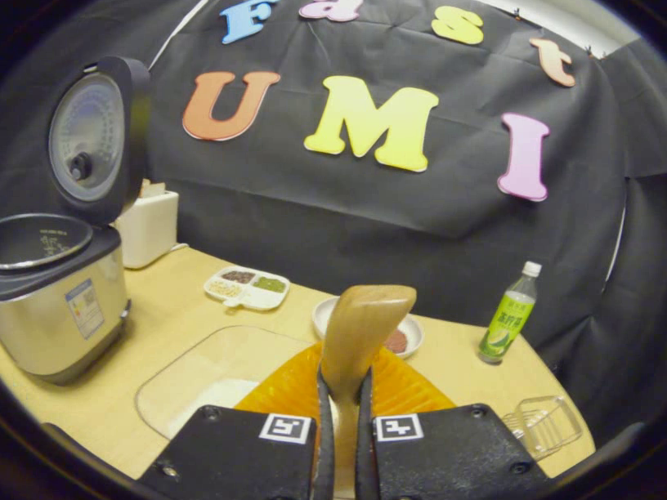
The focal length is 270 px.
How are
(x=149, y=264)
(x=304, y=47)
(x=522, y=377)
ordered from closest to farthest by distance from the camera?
(x=522, y=377) → (x=149, y=264) → (x=304, y=47)

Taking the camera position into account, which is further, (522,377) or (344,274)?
(344,274)

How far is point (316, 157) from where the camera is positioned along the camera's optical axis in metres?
0.68

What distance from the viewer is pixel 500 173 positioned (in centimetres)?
64.0

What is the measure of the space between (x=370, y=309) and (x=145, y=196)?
1.953 feet

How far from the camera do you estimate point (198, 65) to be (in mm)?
604

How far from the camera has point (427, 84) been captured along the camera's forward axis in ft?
2.02

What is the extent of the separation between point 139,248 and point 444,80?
97.6 centimetres

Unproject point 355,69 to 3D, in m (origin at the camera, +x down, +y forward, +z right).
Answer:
(-0.618, 0.618, 0.062)

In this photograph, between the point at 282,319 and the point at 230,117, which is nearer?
the point at 282,319

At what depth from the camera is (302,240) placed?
2.411 feet

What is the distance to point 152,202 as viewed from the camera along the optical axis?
0.46m

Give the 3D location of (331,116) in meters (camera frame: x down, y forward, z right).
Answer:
(-0.426, 0.657, -0.008)

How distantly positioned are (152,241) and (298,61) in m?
0.71

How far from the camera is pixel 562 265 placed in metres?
0.62

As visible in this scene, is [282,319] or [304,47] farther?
[304,47]

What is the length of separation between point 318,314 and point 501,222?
608 millimetres

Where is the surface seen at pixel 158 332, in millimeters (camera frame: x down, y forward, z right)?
(143, 314, -261)

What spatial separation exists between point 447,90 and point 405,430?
0.89 metres

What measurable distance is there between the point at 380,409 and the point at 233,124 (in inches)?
32.32

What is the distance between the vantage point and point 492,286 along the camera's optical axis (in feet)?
2.32

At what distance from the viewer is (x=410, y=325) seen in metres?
0.48

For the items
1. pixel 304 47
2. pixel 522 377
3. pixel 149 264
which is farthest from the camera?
pixel 304 47
